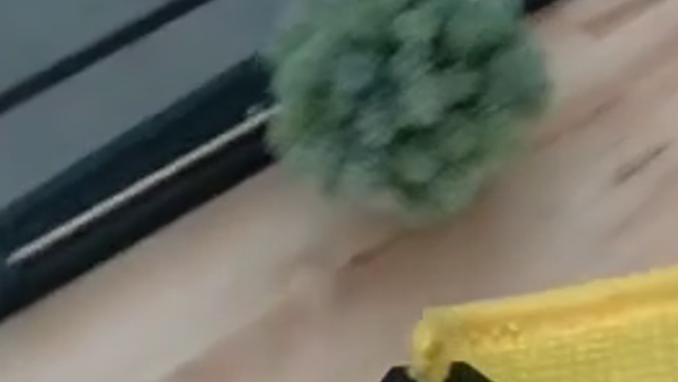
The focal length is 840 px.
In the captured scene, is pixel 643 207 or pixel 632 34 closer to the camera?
pixel 643 207

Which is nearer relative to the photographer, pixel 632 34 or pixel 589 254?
pixel 589 254

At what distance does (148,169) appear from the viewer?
549 millimetres

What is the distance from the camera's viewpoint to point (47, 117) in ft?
6.35

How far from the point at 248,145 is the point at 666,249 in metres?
0.26

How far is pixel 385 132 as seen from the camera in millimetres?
390

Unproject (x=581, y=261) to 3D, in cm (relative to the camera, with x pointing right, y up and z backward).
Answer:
(13.3, -4.0, -45.6)

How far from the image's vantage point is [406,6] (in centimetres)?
40.9

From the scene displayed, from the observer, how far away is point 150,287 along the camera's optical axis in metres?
0.50

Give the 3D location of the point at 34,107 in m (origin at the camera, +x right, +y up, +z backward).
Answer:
(-0.707, 0.191, -1.964)

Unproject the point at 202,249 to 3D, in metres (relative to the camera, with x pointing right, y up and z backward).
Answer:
(-0.083, -0.036, -0.509)

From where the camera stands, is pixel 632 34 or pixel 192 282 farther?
pixel 632 34

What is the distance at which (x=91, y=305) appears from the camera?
495mm

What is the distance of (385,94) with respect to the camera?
1.297 ft

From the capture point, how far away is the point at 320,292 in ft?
1.55

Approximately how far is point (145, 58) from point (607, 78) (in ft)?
5.28

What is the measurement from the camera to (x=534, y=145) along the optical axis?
20.33 inches

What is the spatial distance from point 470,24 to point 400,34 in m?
0.04

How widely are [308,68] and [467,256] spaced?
5.65 inches

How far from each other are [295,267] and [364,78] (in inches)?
5.52

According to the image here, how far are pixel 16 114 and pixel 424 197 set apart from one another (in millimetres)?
1736
